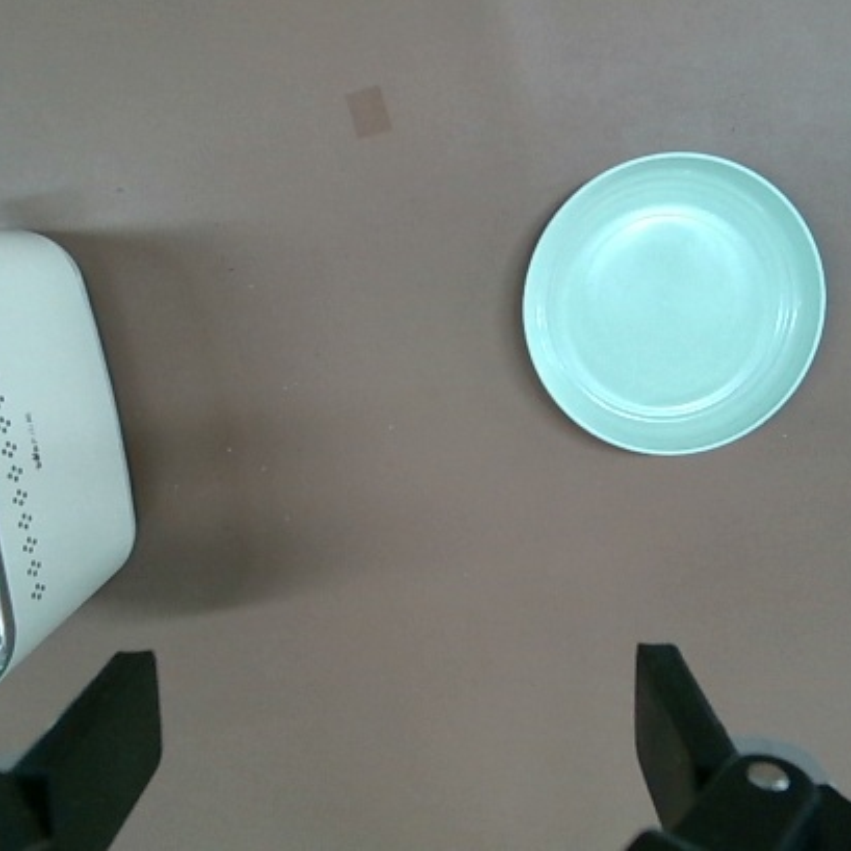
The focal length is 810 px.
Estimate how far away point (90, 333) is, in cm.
53.0
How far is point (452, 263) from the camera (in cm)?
54.8
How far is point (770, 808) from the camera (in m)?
0.10
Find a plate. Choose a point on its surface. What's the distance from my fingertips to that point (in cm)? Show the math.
Where the fingertips would meet: at (403, 665), depth ≈ 16.4 cm
Plate: at (677, 284), depth ≈ 54.2 cm
Ahead = object depth - fingertip depth = 54.2 - 16.4 = 37.8 cm
Right of the fingertips ≈ 16.0 cm
Down from the fingertips ≈ -11.4 cm
Distance = √(ahead² + right² + down²) = √(37.8² + 16.0² + (-11.4)²) = 42.6 cm
